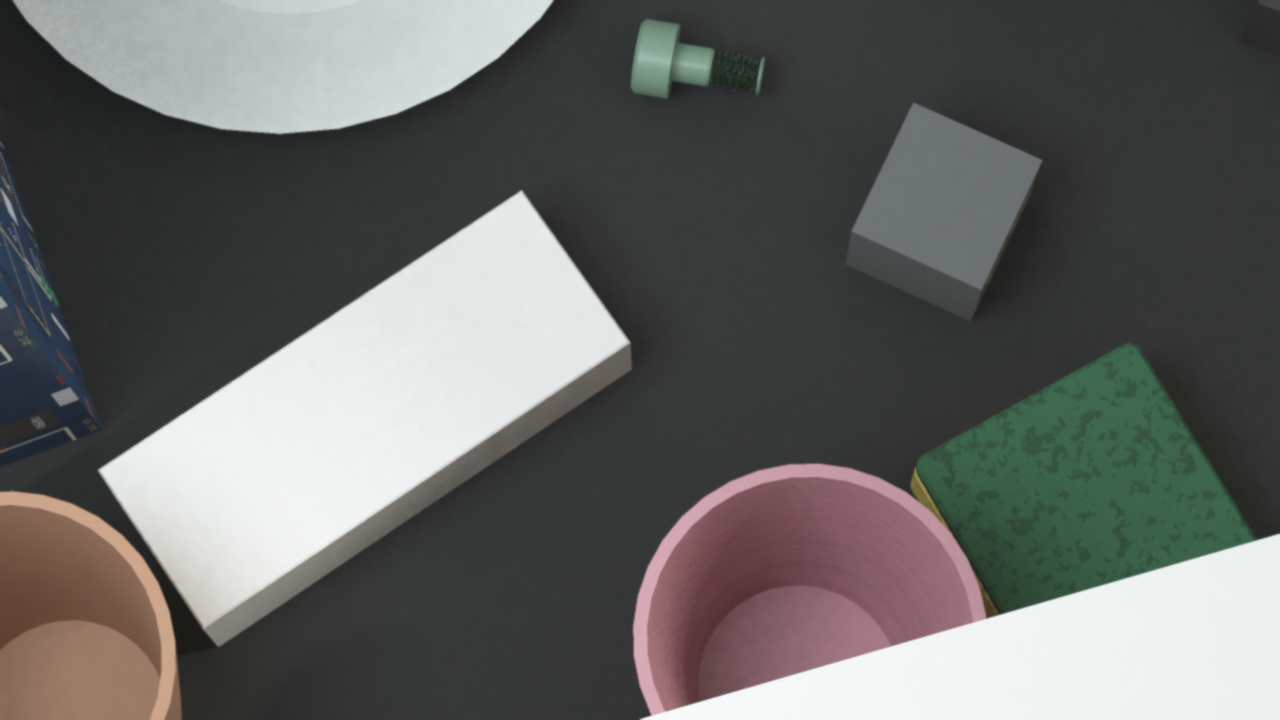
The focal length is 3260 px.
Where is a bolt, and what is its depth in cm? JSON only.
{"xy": [686, 63], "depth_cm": 82.2}
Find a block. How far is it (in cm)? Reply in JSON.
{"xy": [942, 211], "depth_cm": 79.5}
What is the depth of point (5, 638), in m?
0.794
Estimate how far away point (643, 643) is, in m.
0.723
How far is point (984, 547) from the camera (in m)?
0.780
